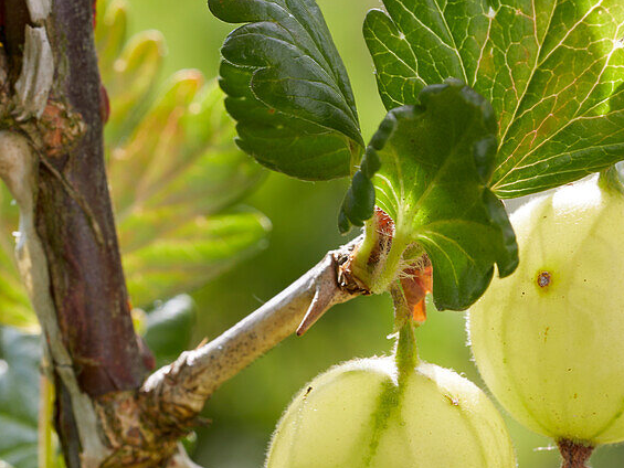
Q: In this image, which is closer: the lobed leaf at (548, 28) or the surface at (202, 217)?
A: lobed leaf at (548, 28)
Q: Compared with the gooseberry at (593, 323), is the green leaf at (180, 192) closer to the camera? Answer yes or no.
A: no
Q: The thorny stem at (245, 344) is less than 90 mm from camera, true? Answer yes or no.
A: no
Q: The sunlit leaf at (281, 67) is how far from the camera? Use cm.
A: 13.8
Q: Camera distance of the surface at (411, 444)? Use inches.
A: 5.4
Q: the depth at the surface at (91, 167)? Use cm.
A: 15.4
